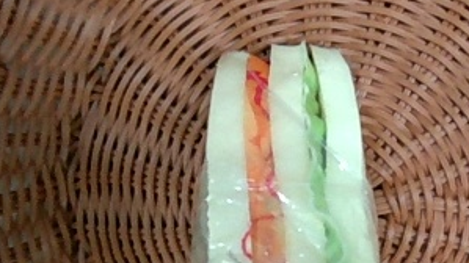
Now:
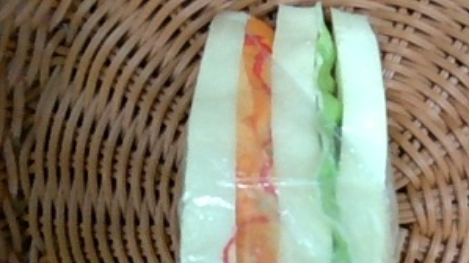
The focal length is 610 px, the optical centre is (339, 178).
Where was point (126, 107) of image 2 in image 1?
[151, 131]
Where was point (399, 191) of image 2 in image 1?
[376, 188]
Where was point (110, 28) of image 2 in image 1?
[136, 69]
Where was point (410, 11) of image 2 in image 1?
[376, 43]
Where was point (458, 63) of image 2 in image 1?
[418, 82]
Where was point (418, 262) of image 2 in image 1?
[395, 245]
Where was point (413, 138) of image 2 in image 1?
[385, 145]
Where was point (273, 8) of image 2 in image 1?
[266, 46]
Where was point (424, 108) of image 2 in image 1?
[392, 120]
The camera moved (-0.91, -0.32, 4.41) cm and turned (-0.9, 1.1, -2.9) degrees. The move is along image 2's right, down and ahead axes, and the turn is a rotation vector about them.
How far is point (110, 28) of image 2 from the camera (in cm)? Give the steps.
Match in image 1: (136, 69)
Lens distortion: small
With the camera's turn undone = (136, 69) rotated by (0.9, -1.1, 2.9) degrees = (128, 48)
Shift in y = 48 - 28 = 20 px
Pixels from centre = 48 - 178 = -130 px
Depth = (focal length * move down - pixels from centre * move ahead) / shift = (610 * (-0.32) - (-130) * 4.41) / 20 = (-195.2 - (-573.3)) / 20 = 378.1 / 20 = 18.9 cm
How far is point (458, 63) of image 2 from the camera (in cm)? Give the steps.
Match in image 1: (418, 82)
Lens distortion: small
With the camera's turn undone = (418, 82) rotated by (0.9, -1.1, 2.9) degrees = (411, 76)
Shift in x = 411 - 458 = -47 px
Pixels from centre = 411 - 339 = 72 px
Depth = (focal length * move right - pixels from centre * move ahead) / shift = (610 * (-0.91) - 72 * 4.41) / (-47) = (-555.1 - 317.52) / (-47) = -872.62 / (-47) = 18.6 cm
